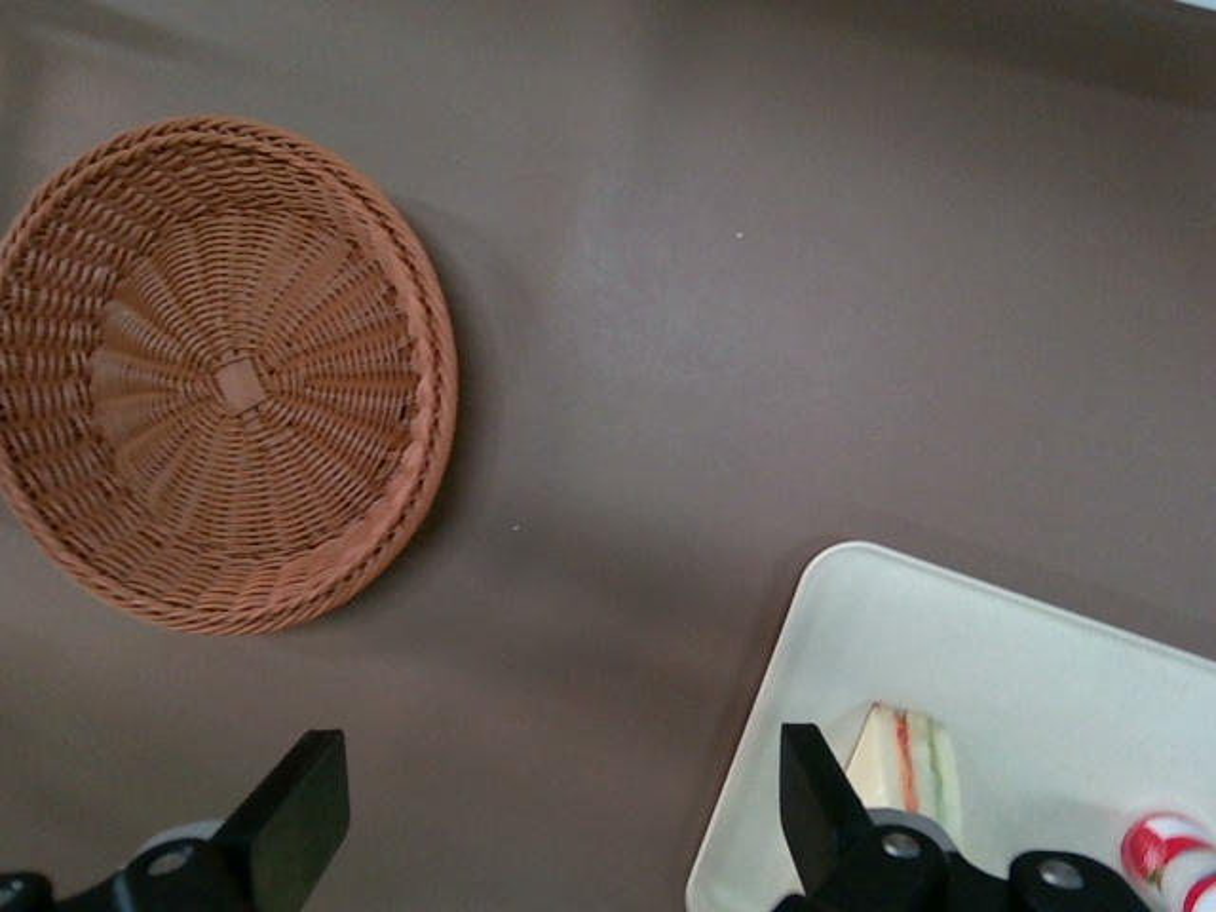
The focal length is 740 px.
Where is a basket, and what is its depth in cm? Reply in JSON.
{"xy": [225, 375], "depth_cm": 46.3}
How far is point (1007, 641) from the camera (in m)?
0.431
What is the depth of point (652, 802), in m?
0.460
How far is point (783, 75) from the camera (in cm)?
42.9
